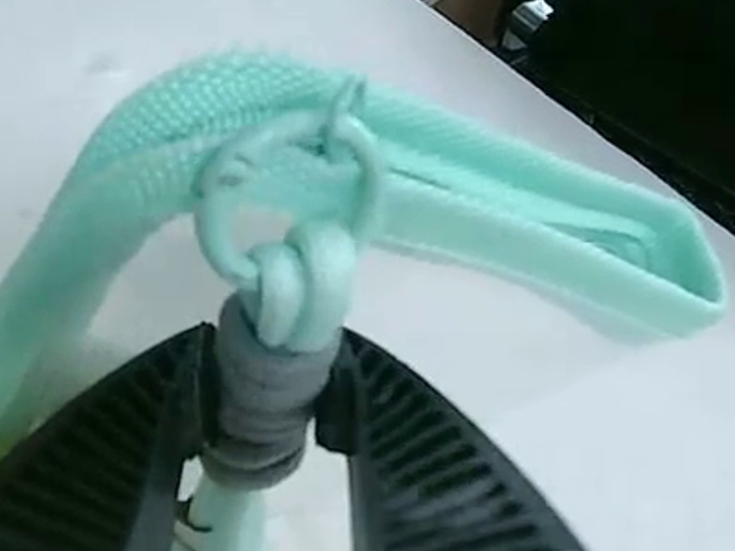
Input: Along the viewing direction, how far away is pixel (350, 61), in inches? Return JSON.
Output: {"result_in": 18.2}
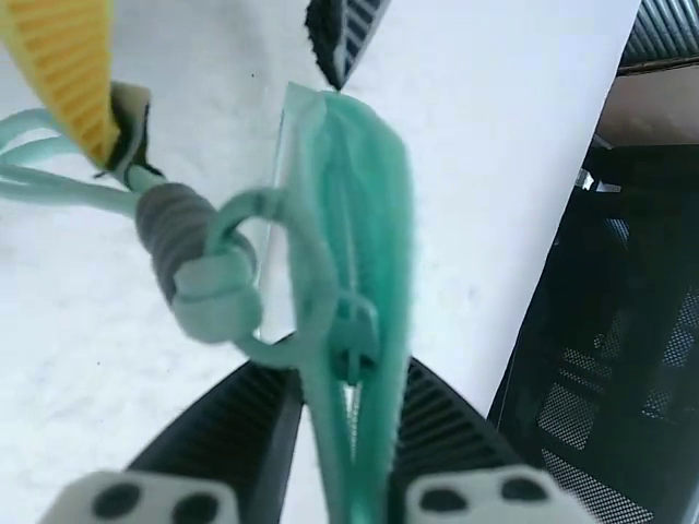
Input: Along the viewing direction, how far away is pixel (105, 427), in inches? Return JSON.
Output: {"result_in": 10.5}
